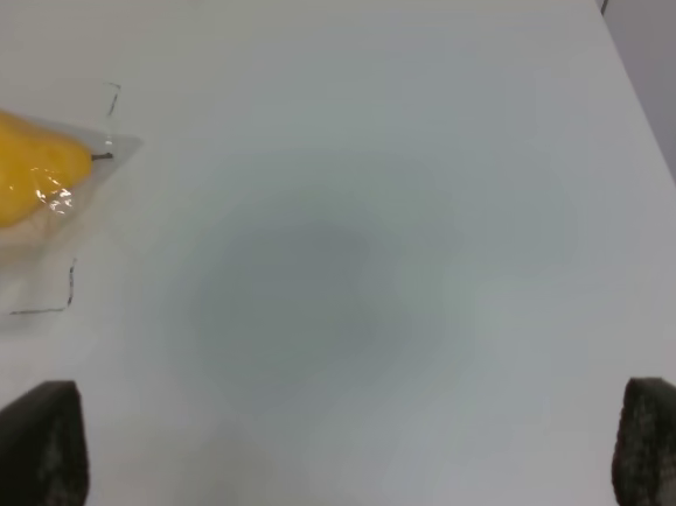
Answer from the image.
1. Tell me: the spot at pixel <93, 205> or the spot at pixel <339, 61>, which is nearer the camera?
the spot at pixel <93, 205>
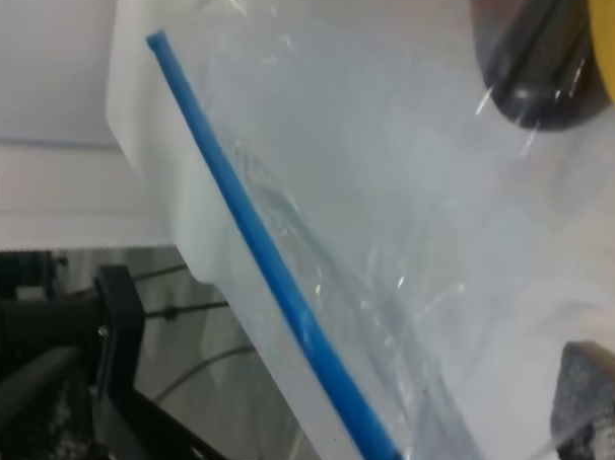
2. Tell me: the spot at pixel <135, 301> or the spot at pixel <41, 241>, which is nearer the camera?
the spot at pixel <135, 301>
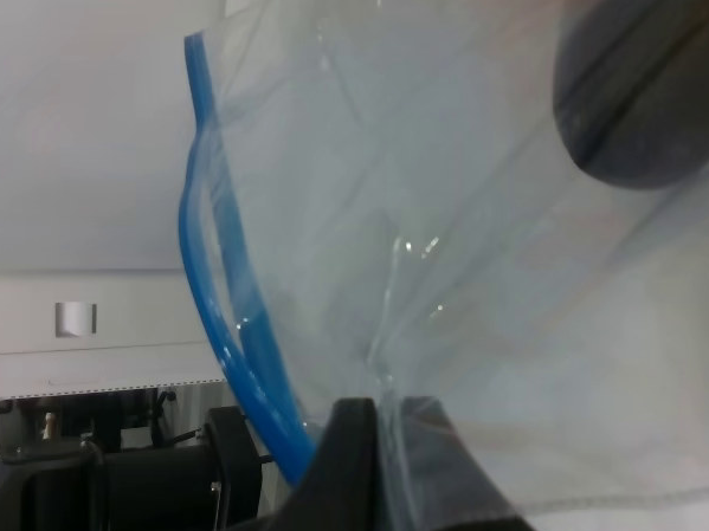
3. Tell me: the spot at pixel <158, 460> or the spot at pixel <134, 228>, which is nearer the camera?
the spot at pixel <158, 460>
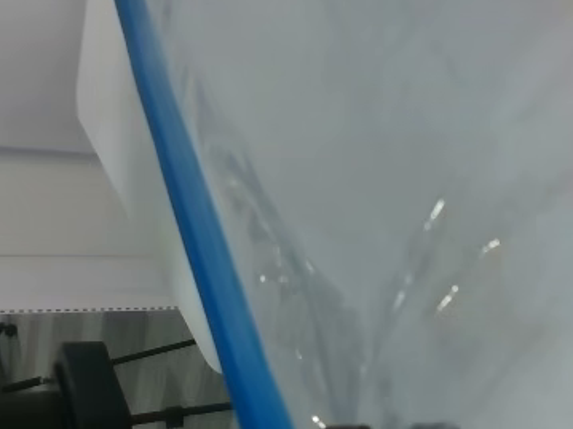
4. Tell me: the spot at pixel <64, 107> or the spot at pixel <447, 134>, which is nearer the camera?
the spot at pixel <447, 134>
